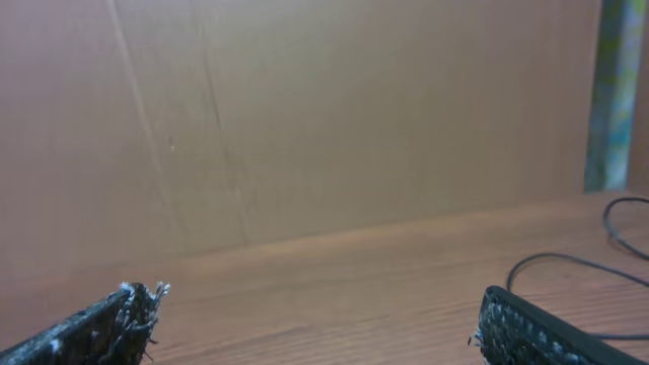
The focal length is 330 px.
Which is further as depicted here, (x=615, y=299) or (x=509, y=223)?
(x=509, y=223)

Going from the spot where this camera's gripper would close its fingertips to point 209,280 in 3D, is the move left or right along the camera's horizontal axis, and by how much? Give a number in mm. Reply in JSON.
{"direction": "left", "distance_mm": 193}

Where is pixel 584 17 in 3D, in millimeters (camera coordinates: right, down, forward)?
(442, -274, 548)

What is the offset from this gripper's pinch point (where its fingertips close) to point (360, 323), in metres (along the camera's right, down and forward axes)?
(0.048, 0.141, 0.308)

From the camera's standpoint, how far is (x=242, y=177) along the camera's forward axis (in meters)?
0.632

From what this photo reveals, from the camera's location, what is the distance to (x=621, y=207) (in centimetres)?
55.8

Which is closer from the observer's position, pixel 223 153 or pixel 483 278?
pixel 483 278

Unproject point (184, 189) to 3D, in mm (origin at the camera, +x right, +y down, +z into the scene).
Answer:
(-268, 16, 638)

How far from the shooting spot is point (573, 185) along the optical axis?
2.080 feet

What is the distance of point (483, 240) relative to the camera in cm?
53.3

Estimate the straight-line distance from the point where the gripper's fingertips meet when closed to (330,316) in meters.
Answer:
0.361

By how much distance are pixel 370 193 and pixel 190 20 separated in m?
0.442

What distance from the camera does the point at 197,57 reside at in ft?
1.869

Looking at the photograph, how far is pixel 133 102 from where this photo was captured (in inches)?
23.31

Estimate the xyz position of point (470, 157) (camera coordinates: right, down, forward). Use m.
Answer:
(0.280, -0.044, 0.620)

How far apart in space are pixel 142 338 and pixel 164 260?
0.656m

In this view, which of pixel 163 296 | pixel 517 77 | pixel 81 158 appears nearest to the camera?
pixel 163 296

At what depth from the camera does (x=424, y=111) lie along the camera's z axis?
23.40 inches

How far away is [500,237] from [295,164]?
374 mm

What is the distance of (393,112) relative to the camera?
59.5 cm

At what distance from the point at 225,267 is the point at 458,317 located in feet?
1.307

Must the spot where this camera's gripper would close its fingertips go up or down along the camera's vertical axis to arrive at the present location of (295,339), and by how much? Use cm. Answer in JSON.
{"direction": "down", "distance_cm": 15.7}

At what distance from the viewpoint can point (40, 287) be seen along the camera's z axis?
2.121ft

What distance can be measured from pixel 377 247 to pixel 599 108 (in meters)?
0.478

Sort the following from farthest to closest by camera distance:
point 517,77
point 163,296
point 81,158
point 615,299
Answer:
point 81,158 → point 517,77 → point 163,296 → point 615,299

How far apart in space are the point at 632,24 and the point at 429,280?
1.818ft

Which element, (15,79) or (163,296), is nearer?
(163,296)
